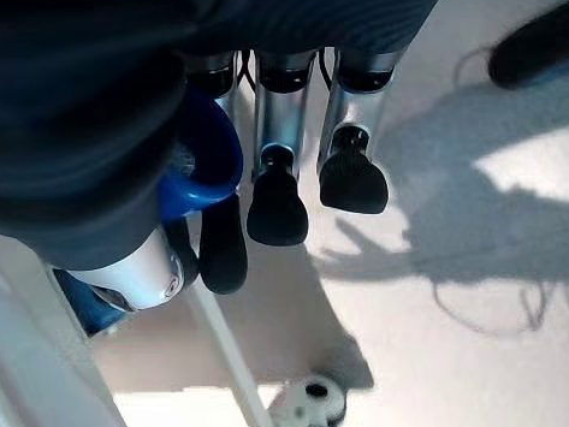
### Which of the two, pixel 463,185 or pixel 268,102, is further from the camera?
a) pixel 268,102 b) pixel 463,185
b) pixel 463,185

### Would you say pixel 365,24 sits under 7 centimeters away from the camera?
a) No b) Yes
a) No

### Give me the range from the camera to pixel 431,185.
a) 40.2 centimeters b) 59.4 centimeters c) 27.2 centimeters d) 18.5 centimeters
b) 59.4 centimeters

